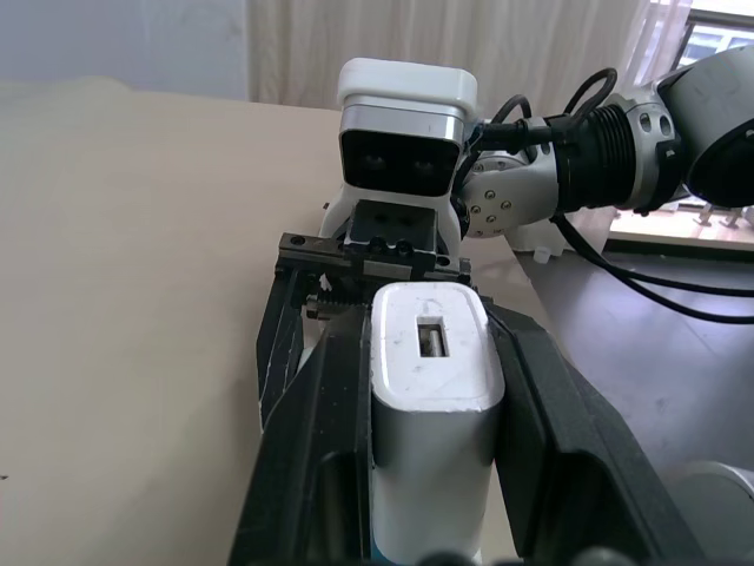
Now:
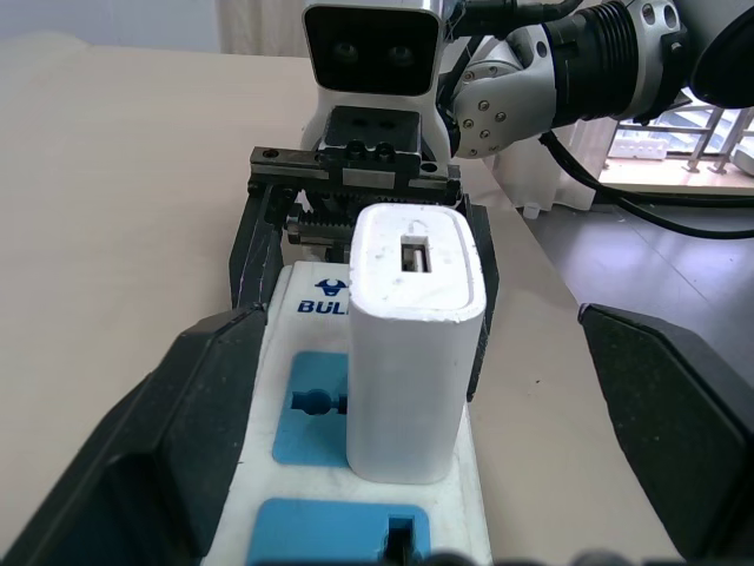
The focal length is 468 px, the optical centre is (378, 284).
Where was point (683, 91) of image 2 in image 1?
[682, 186]
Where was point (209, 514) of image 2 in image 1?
on the gripper
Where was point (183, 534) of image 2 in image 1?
on the gripper
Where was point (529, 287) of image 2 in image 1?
hidden
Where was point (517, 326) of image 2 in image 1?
hidden
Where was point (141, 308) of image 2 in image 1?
[171, 371]
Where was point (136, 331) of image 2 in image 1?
[165, 395]
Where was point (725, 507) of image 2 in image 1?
on the gripper
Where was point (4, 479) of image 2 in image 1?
[43, 539]
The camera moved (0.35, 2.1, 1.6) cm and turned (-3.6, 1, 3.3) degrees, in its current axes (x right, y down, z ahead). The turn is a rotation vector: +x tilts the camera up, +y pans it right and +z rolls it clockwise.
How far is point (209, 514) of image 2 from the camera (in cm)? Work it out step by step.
In image 1: it moves with the camera, so can't triangulate
Estimated depth ≈ 7.0 cm
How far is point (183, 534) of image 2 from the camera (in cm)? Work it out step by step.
In image 1: it moves with the camera, so can't triangulate
Estimated depth ≈ 6.5 cm
